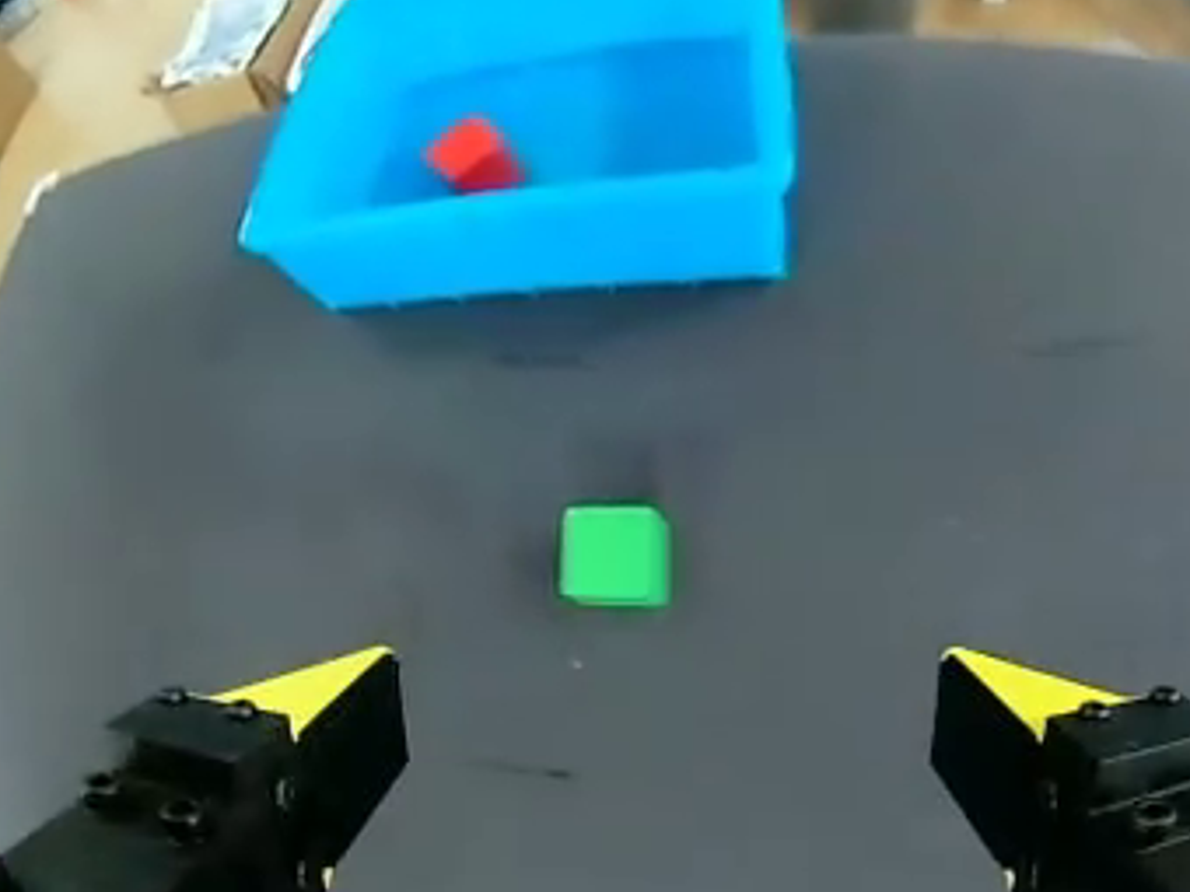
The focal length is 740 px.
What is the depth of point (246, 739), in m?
0.060
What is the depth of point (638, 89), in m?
0.341
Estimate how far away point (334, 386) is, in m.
0.306
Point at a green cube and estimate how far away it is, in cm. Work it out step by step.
Position in the image: (614, 540)
Endpoints: (561, 556), (666, 556)
Size in the image = 666 − 561 = 105 px
Real size ≈ 3.4 cm
Distance from the camera = focal length × real size / size in the image = 740 × 3.4 / 105 = 24.0 cm
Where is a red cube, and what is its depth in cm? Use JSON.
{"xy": [474, 162], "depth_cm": 30.2}
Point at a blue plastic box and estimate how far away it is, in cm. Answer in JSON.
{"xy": [621, 57], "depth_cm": 35.1}
